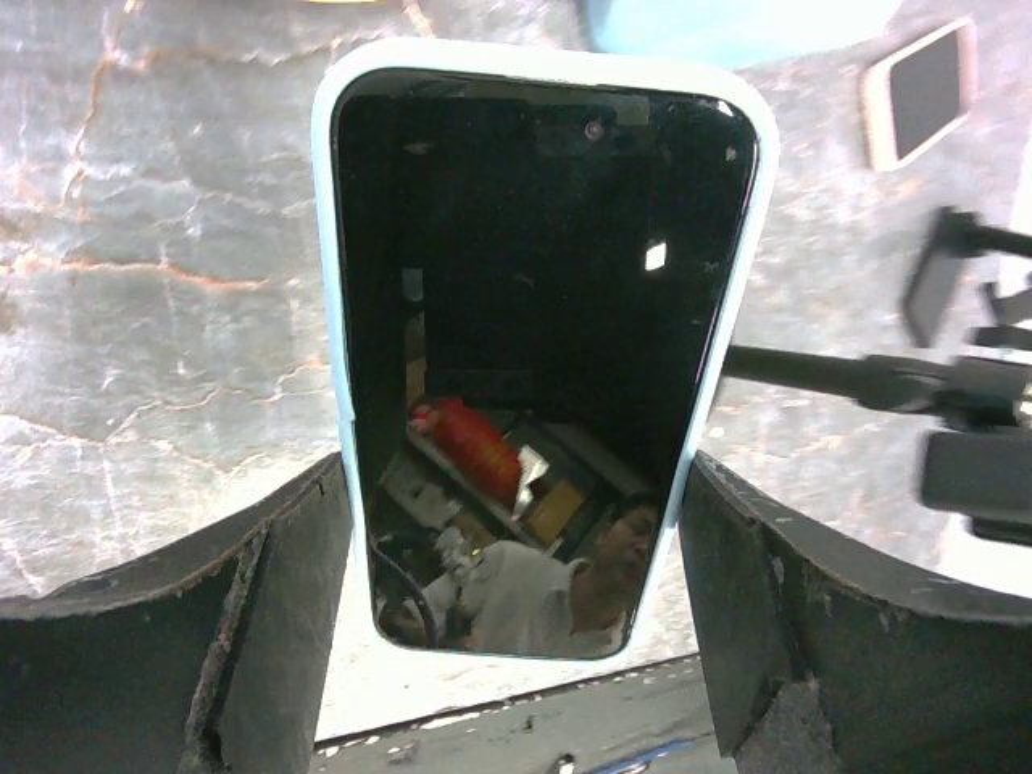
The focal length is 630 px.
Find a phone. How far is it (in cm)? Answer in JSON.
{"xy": [542, 216], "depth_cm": 10.8}
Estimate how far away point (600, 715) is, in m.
0.371
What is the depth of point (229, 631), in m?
0.082
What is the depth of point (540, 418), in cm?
13.0
